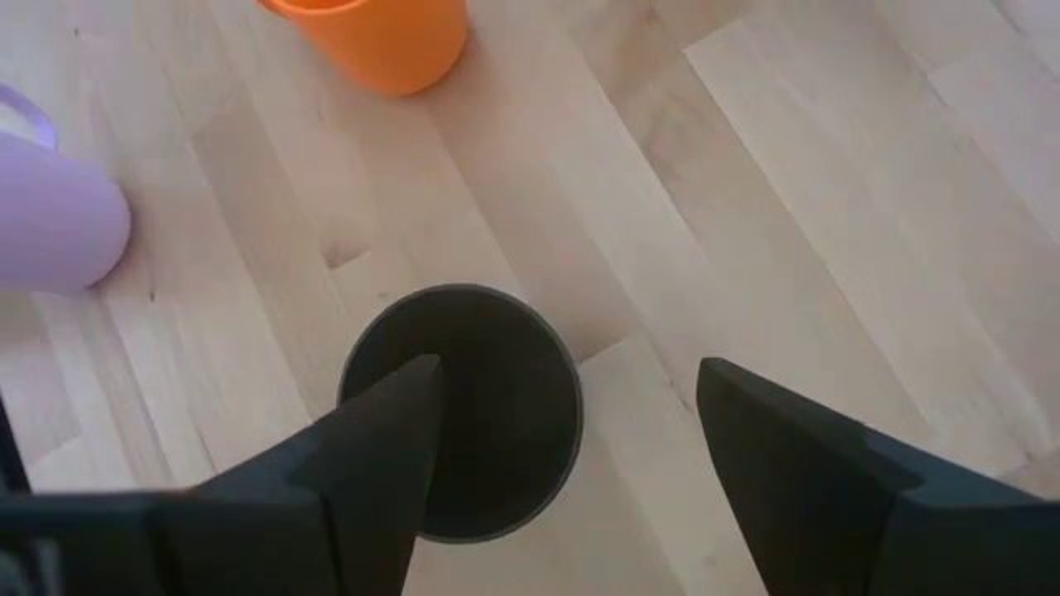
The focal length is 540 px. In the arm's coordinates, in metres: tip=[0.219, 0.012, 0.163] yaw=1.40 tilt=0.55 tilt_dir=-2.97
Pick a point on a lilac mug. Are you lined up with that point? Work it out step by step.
Lilac mug: at (63, 207)
Going straight down, the gripper lands at: (618, 385)
Error right in the picture ≈ -0.288 m
Error up in the picture ≈ 0.093 m
Picture right, in the arm's axes = (cos(yaw), sin(yaw)) = (cos(1.40), sin(1.40)) = (0.170, 0.985)
Picture up, in the arm's axes = (-sin(yaw), cos(yaw)) = (-0.985, 0.170)
Move = error right × picture right + error up × picture up = -0.288 × (0.170, 0.985) + 0.093 × (-0.985, 0.170) = (-0.141, -0.268) m
New position = tip + move = (0.219, 0.012) + (-0.141, -0.268) = (0.078, -0.256) m
Distance to move = √((-0.141)² + (-0.268)²) = 0.303 m
Lined up (within 0.02 m)? 0.303 ≥ 0.02, so no
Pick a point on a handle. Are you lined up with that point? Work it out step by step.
Handle: at (45, 126)
Going straight down, the gripper lands at: (618, 385)
Error right in the picture ≈ -0.333 m
Error up in the picture ≈ 0.153 m
Picture right, in the arm's axes = (cos(yaw), sin(yaw)) = (cos(1.40), sin(1.40)) = (0.170, 0.985)
Picture up, in the arm's axes = (-sin(yaw), cos(yaw)) = (-0.985, 0.170)
Move = error right × picture right + error up × picture up = -0.333 × (0.170, 0.985) + 0.153 × (-0.985, 0.170) = (-0.207, -0.302) m
New position = tip + move = (0.219, 0.012) + (-0.207, -0.302) = (0.012, -0.290) m
Distance to move = √((-0.207)² + (-0.302)²) = 0.366 m
Lined up (within 0.02 m)? 0.366 ≥ 0.02, so no
